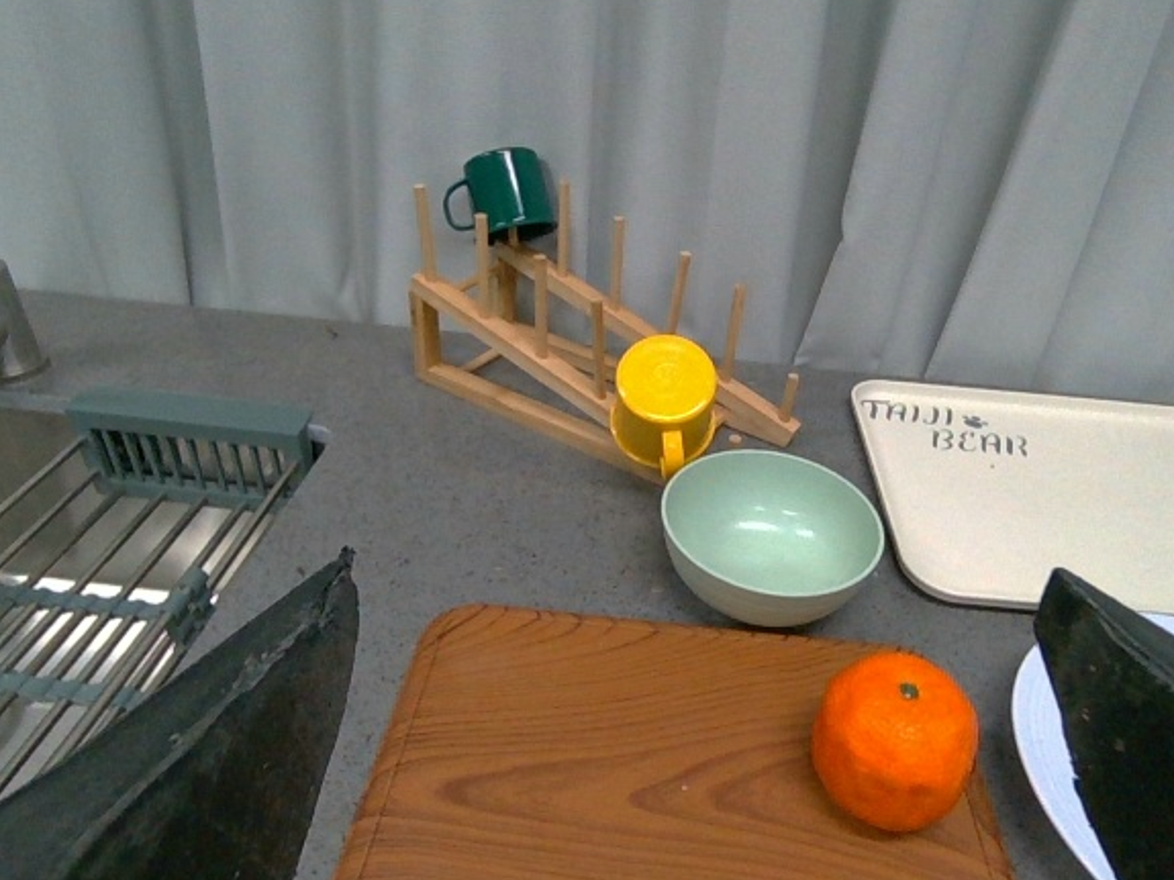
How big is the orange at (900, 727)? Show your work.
Physical size ≈ 7.9 cm
Edge pixels: (856, 818), (932, 664)
Size in pixels = √((932 − 856)² + (818 − 664)²) = 172 px
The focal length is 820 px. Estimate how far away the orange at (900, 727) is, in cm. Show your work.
Distance = focal length × physical size ÷ size in pixels = 820 × 7.9 ÷ 172 = 37.7 cm
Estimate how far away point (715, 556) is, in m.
0.547
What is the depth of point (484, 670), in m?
0.454
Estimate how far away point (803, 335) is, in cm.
78.8
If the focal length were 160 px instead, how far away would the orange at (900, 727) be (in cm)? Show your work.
Distance = focal length × physical size ÷ size in pixels = 160 × 7.9 ÷ 172 = 7.3 cm
